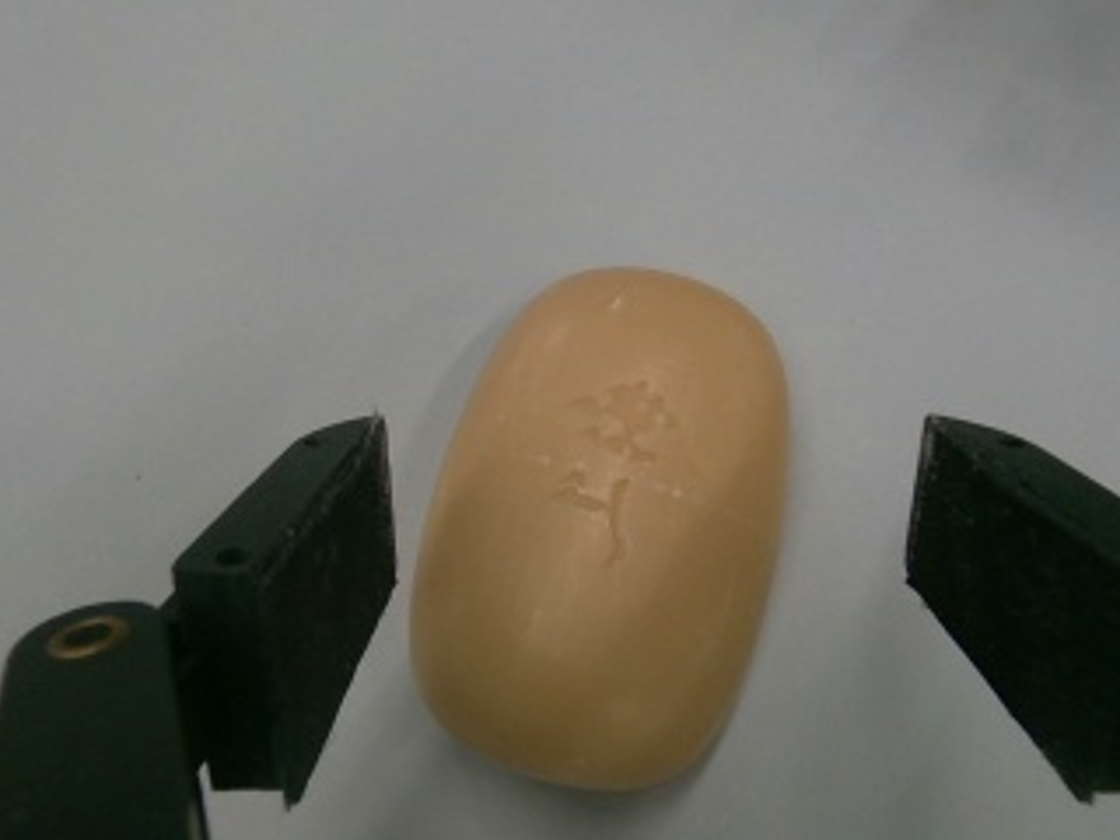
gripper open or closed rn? Open
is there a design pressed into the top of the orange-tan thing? Yes, there's a worn design pressed into its top.
How wide should I open the fingers to get around the soap at x=603, y=526 (cm)? Answer in JSON. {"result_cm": 6}
Longest visible extent of the soap at x=603, y=526 (cm)? Answer in JSON. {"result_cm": 9}
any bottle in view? No, there's no bottle in view.
